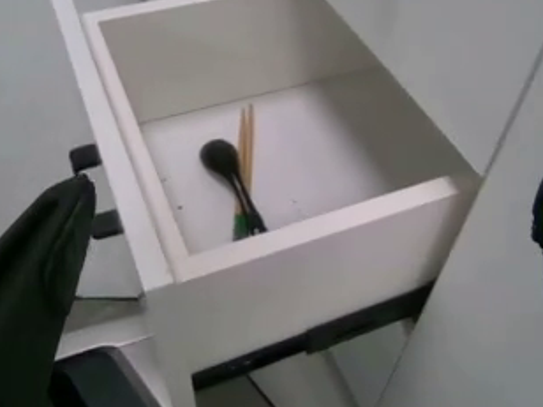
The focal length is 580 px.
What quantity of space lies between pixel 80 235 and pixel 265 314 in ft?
1.049

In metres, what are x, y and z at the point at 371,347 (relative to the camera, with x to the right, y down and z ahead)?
(0.108, 0.159, 0.630)

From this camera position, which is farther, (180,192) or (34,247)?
(180,192)

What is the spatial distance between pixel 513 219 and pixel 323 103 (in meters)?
0.329

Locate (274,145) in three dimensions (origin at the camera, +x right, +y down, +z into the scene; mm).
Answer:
(2, -62, 611)

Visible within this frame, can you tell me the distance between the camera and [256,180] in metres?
0.587

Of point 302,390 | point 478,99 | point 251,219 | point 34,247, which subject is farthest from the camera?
point 302,390

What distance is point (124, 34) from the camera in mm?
556

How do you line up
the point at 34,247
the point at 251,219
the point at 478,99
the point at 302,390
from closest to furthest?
the point at 34,247
the point at 478,99
the point at 251,219
the point at 302,390

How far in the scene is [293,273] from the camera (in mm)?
395

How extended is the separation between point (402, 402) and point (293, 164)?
0.271m

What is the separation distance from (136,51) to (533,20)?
0.397 metres

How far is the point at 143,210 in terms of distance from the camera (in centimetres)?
34.2

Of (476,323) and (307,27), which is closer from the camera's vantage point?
(476,323)

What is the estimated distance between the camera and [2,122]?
1153 millimetres

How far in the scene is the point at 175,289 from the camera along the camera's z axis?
1.155 ft

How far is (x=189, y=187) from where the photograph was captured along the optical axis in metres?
0.594

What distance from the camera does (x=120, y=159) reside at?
36.2cm

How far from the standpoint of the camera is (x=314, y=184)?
0.573 metres

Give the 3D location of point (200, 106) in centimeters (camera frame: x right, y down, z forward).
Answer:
(-8.2, -11.0, 65.4)

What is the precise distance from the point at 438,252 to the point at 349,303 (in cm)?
8.1

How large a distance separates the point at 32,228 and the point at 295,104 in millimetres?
561

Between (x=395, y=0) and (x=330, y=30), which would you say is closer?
(x=395, y=0)
